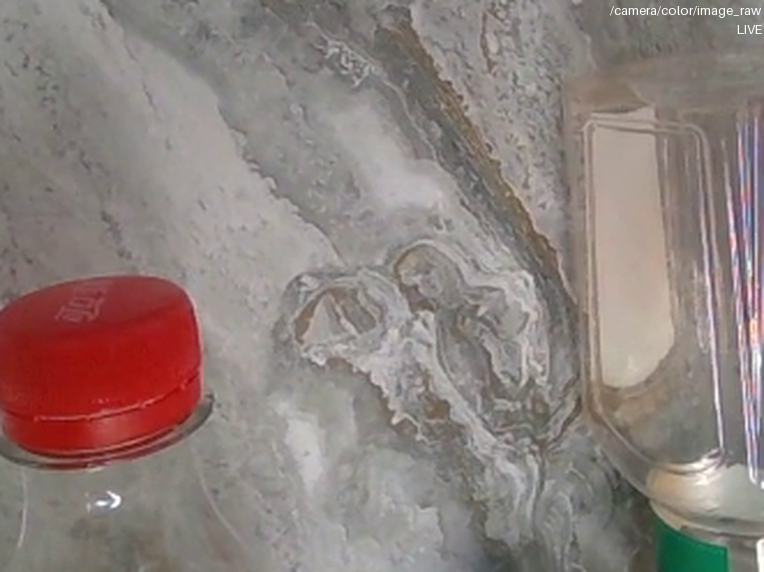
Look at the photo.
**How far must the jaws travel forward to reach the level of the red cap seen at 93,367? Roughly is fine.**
about 3 centimeters

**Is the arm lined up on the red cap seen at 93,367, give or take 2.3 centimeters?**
no

